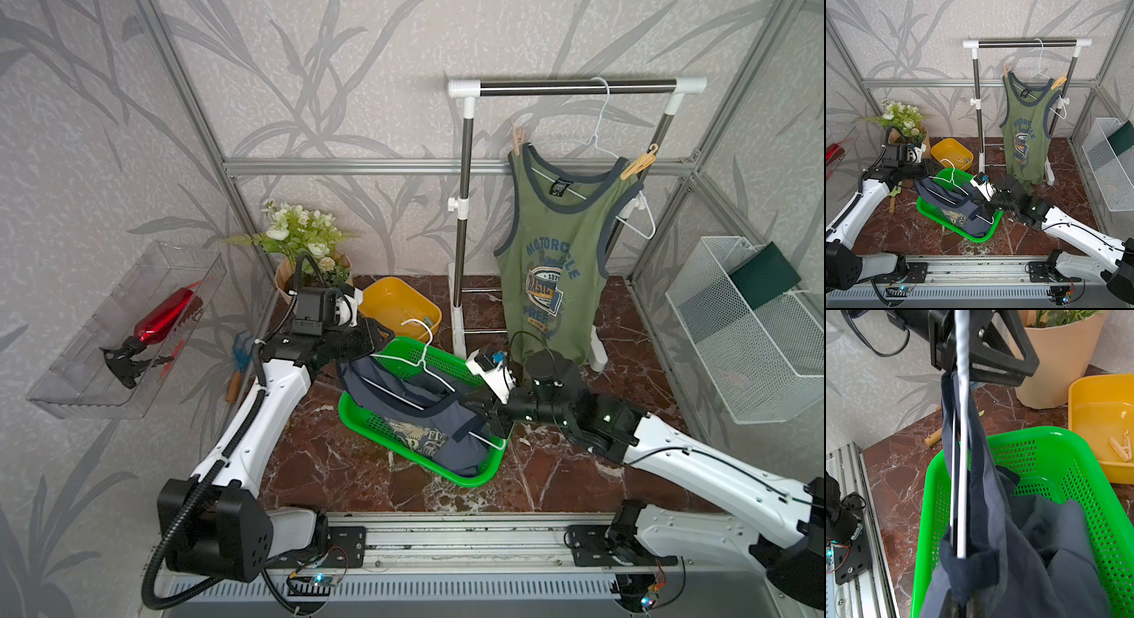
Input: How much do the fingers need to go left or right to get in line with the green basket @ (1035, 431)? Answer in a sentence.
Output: The arm's lateral step to align the jaws with the green basket @ (1035, 431) is 12.9 centimetres to the right.
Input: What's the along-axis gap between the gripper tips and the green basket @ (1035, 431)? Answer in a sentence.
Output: Along the gripper's pointing direction, the green basket @ (1035, 431) lies ahead of the fingertips by 28.8 centimetres.
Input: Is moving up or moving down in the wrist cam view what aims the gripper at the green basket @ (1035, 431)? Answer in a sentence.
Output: To point right at the green basket @ (1035, 431), the image-frame shift for the gripper is up.
